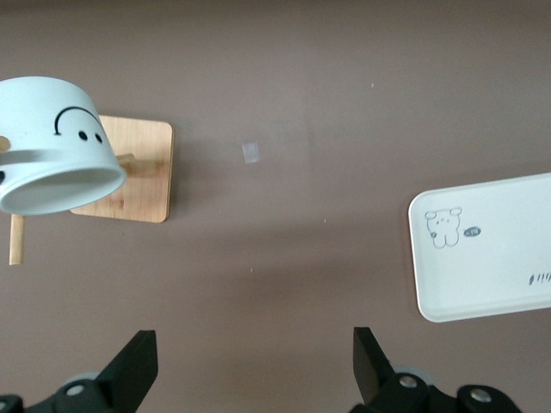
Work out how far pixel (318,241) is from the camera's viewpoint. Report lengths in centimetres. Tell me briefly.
Roughly 54.4 cm from the viewpoint.
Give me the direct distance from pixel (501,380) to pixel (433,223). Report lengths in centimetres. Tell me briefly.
Looks like 30.2 cm.
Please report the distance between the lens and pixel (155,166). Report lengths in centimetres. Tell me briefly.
I'd say 52.5 cm.
